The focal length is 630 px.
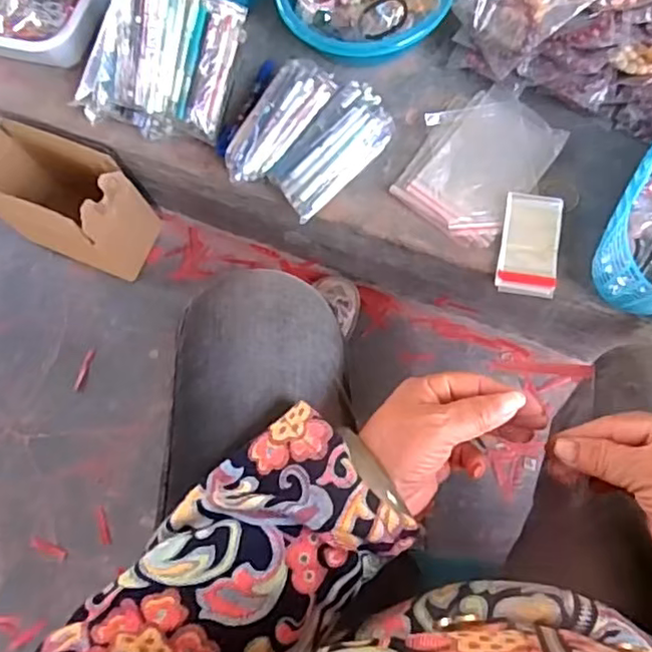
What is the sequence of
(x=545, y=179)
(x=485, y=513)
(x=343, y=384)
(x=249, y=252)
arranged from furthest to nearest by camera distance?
(x=249, y=252) → (x=485, y=513) → (x=545, y=179) → (x=343, y=384)

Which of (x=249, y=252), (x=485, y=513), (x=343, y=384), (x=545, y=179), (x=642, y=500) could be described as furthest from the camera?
(x=249, y=252)

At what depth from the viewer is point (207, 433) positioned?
40.2 centimetres

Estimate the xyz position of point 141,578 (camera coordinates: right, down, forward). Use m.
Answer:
(-0.096, 0.132, 0.345)

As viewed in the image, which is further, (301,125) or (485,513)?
(485,513)

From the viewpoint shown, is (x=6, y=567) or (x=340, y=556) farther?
(x=6, y=567)

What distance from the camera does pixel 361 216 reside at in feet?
2.477

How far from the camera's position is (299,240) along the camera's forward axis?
87.1 centimetres

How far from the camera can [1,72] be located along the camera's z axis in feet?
2.865

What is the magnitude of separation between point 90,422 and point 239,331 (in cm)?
59.3

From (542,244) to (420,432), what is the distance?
43.7 centimetres

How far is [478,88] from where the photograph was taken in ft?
2.575

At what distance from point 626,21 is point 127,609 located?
0.765 m

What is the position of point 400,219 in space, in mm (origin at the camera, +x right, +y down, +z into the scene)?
(90, -129, 742)

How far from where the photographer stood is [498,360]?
88.5 centimetres

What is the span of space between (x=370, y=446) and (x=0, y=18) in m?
0.779

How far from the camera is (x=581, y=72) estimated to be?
2.381 ft

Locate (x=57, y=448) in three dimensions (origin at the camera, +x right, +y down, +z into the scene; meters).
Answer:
(-0.373, 0.170, 0.914)

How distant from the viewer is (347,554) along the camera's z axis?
13.62 inches

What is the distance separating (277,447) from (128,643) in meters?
0.119

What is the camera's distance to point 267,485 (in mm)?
369

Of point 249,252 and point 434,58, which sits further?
point 249,252

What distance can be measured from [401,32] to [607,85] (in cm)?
26.0
